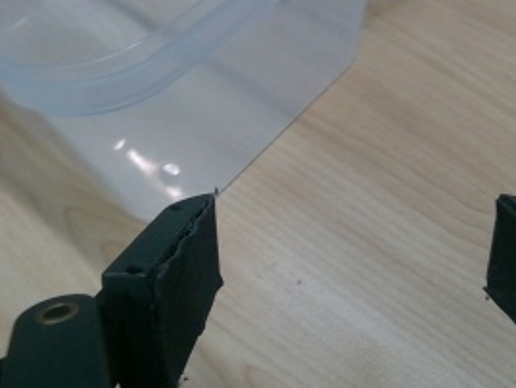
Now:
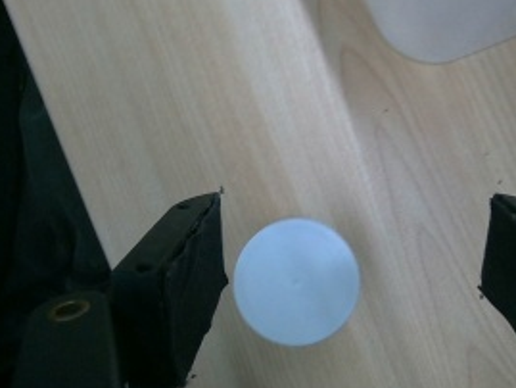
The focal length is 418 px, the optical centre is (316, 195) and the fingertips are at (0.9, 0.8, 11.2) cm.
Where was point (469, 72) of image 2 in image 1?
[224, 207]
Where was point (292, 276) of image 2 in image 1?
out of view
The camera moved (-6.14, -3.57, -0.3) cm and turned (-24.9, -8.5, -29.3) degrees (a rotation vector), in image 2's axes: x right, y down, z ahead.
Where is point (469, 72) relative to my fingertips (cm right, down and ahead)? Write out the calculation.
In image 1: (224, 207)
Lens distortion: small
Without the rotation = (224, 207) rotated by (24.9, 8.5, 29.3) degrees = (335, -11)
Parallax in x = 335 - 469 = -134 px
Pixels from centre = 335 - 316 = 19 px
Depth = (focal length · move right - pixels from centre · move ahead) / parallax = (418 · (-6.14) - 19 · (-0.3)) / (-134) = (-2566.52 - (-5.7)) / (-134) = -2560.82 / (-134) = 19.1 cm
Right of the camera = (x - centre x) · depth / focal length = (469 - 316) · 19.1 / 418 = 7.0 cm
Down from the camera = (y - centre y) · depth / focal length = (72 - 195) · 19.1 / 418 = -5.6 cm
Offset = (right, down, depth) - fingertips = (7.0, -5.6, 19.1) - (0.9, 0.8, 11.2) = (6.1, -6.4, 7.9) cm
Would closing now pinch that exact spot? no
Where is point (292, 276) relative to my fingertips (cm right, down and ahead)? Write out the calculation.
In image 1: out of view, so can't triangulate
Depth by eye ≈ 13.1 cm
Right of the camera = (x - centre x) · depth / focal length = (292 - 316) · 13.1 / 418 = -0.8 cm
Down from the camera = (y - centre y) · depth / focal length = (276 - 195) · 13.1 / 418 = 2.5 cm
Offset = (right, down, depth) - fingertips = (-0.8, 2.5, 13.1) - (0.9, 0.8, 11.2) = (-1.7, 1.7, 1.9) cm
Would closing now pinch that exact spot? no
